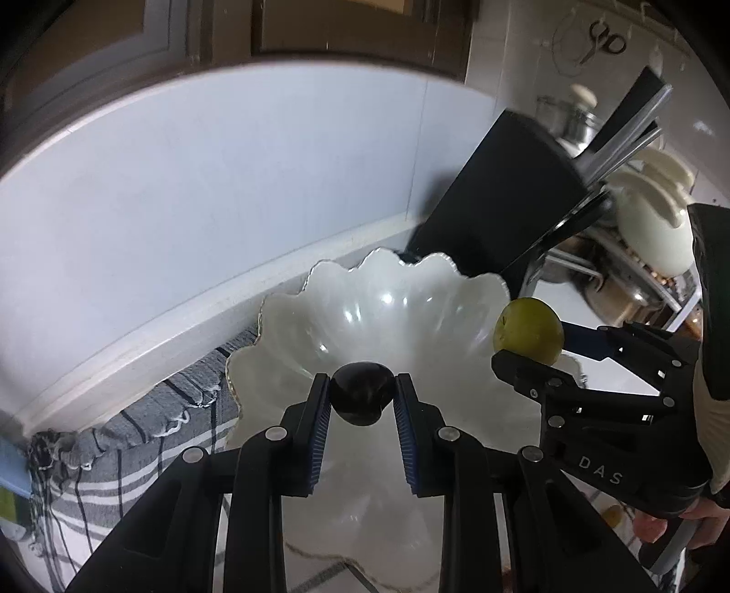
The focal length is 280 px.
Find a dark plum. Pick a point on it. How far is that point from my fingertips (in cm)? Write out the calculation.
Where the fingertips would meet: at (360, 383), depth ≈ 13.1 cm
Dark plum: at (362, 398), depth ≈ 10.8 cm
Ahead = object depth - fingertip depth = 10.8 - 13.1 = -2.3 cm
Right of the fingertips ≈ 0.1 cm
Down from the fingertips ≈ 0.0 cm
Distance = √(ahead² + right² + down²) = √((-2.3)² + 0.1² + 0.0²) = 2.3 cm
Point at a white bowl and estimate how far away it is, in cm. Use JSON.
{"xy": [388, 314], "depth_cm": 28.1}
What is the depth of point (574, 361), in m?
0.195
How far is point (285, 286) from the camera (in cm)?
28.1
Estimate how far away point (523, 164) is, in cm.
19.4
